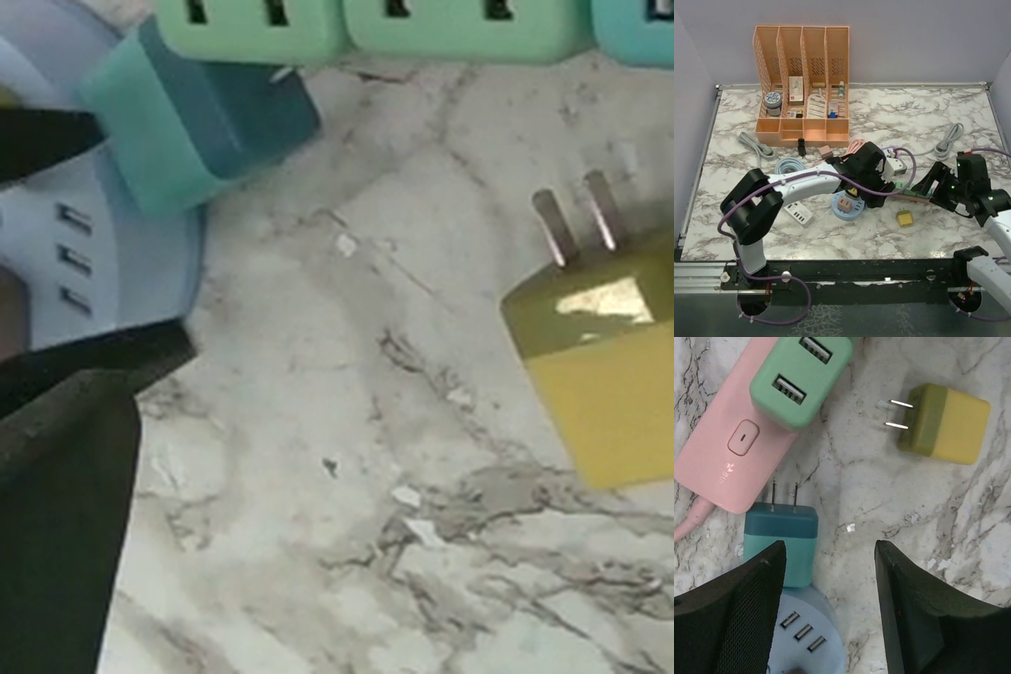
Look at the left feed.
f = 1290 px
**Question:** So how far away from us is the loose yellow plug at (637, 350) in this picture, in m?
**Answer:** Close to 0.236 metres.

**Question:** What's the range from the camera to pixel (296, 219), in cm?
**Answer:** That's 32.2 centimetres.

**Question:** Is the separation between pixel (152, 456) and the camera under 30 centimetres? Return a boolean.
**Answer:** false

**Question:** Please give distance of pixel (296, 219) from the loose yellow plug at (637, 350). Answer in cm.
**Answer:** Straight line: 11.2 centimetres.

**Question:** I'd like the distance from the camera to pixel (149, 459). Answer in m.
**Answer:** About 0.401 metres from the camera.

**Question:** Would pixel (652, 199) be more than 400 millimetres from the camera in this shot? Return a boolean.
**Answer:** false

